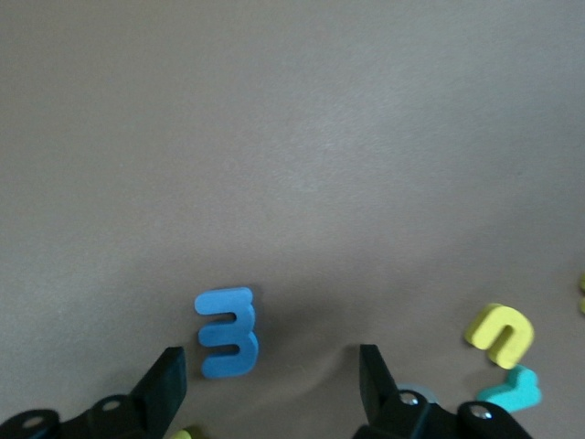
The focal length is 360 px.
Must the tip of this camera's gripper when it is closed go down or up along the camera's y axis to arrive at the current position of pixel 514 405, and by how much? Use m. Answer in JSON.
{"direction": "down", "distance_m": 0.020}

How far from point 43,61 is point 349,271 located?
16.6 cm

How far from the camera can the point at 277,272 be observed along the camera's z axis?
0.160 m

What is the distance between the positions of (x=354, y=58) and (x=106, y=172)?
12.4 centimetres

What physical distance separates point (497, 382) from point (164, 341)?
0.155 m

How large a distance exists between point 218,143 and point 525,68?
0.491 ft

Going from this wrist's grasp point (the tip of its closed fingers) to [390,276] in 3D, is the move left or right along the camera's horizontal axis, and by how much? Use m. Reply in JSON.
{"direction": "right", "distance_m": 0.054}

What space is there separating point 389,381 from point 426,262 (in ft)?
0.205

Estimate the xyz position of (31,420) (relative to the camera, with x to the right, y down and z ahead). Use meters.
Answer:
(-0.074, 0.055, 0.099)

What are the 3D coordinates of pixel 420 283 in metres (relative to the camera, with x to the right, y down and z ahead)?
(0.058, 0.028, 0.164)

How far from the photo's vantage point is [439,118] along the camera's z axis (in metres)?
0.165

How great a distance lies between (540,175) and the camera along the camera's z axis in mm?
168

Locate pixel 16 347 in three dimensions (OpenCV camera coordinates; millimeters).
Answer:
(-122, 54, 154)

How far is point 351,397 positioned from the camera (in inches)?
6.35

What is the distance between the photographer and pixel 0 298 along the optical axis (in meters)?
0.153

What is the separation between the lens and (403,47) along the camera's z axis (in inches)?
6.49

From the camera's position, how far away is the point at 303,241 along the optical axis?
161mm

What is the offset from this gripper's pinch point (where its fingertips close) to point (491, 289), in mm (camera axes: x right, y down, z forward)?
(102, -31, 1)

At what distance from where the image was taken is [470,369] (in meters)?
0.165

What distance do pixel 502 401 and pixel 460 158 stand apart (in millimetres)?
113

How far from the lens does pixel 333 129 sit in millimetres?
162

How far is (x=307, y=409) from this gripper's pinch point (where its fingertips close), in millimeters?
28
